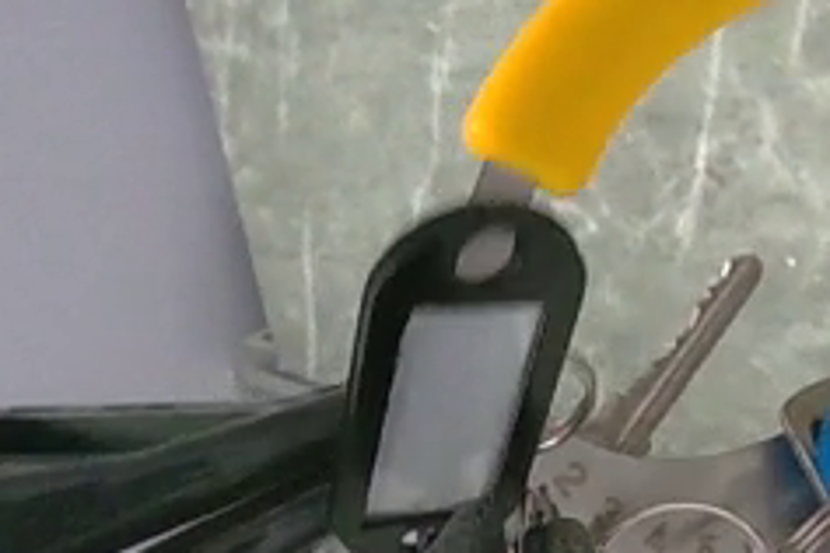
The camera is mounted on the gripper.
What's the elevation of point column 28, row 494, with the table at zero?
0.307 m
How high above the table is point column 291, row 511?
0.284 m
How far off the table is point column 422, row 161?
0.000 m
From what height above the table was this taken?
0.349 m
